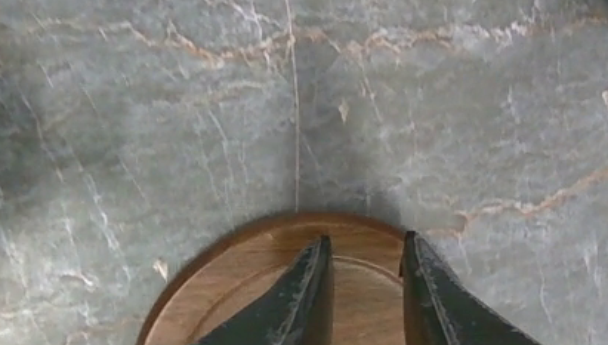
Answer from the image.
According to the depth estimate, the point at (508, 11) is 15.5 cm from the camera.
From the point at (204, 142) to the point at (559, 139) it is 9.1 cm.
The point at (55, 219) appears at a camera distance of 15.1 cm.
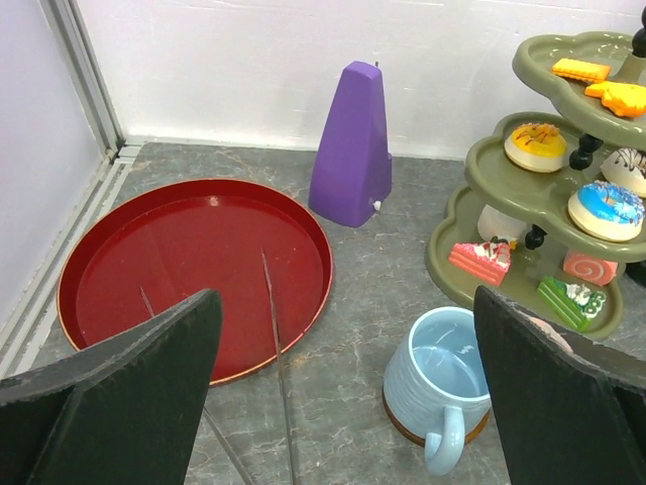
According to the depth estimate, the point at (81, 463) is 7.5 cm from the camera.
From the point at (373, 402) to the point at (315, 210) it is 27.7 cm.
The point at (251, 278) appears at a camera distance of 53.4 cm.
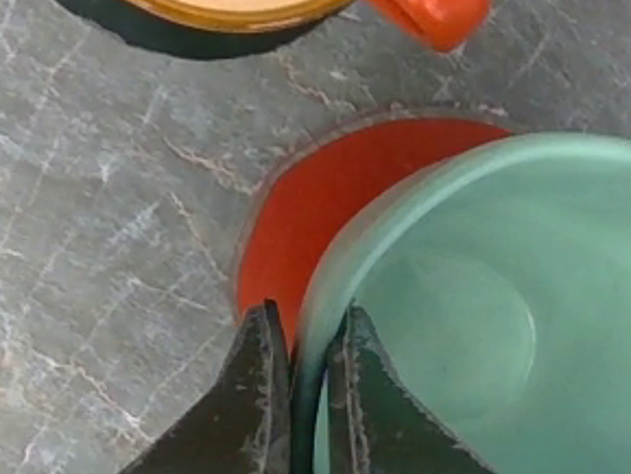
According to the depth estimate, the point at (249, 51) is 19.2 cm from the camera.
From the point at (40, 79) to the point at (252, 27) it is 6.6 cm.
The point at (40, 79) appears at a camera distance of 18.3 cm.
